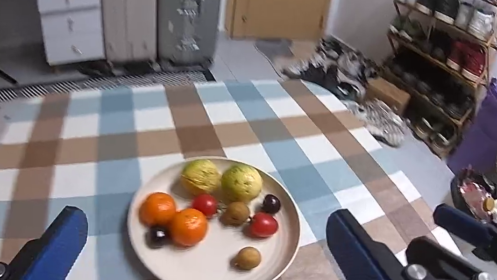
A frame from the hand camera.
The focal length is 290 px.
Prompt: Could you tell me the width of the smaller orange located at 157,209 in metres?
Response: 0.042 metres

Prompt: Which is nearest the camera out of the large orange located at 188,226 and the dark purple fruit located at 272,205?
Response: the large orange

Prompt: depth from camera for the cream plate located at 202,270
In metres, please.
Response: 0.282 metres

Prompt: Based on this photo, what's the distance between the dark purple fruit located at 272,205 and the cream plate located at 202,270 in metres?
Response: 0.118 metres

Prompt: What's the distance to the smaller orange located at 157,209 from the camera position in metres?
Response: 0.307 metres

